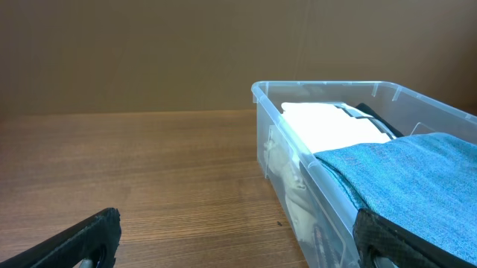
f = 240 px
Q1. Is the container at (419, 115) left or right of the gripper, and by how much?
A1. 11.7 inches to the right

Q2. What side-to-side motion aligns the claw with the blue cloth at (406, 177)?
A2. 6.2 inches to the right

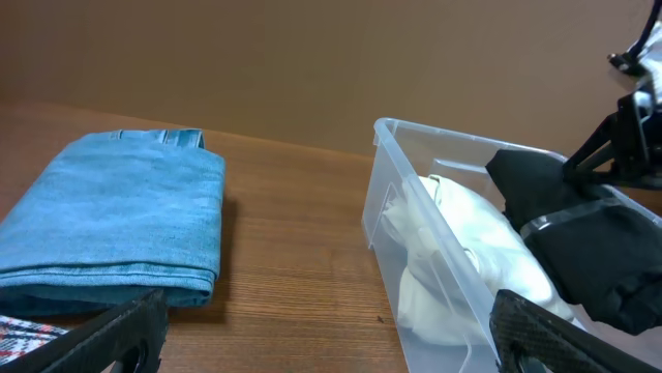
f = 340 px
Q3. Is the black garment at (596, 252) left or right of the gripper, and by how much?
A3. 9.1 inches to the right

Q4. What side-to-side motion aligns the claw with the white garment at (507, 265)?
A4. 5.8 inches to the right

